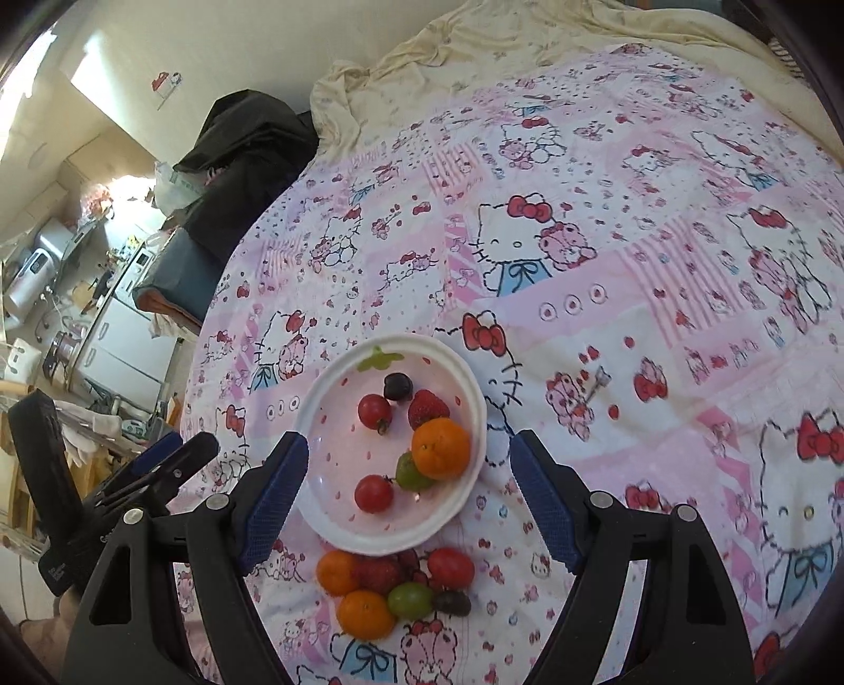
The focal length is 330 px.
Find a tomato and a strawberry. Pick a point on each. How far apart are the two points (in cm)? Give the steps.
Tomato: at (450, 568), depth ≈ 18.4 cm
Strawberry: at (428, 407), depth ≈ 25.1 cm
Gap in the image plane ≈ 10.4 cm
Depth gap = 25.1 - 18.4 = 6.7 cm
Straight-line distance = sqrt(gap in the image plane^2 + depth gap^2) = sqrt(10.4^2 + 6.7^2) = 12.4 cm
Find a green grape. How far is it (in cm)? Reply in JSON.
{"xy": [408, 473], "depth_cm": 23.7}
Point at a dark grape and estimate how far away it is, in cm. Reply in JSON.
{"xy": [453, 604], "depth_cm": 16.7}
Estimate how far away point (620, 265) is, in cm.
22.0
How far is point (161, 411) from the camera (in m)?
1.865
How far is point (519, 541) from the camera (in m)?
0.185
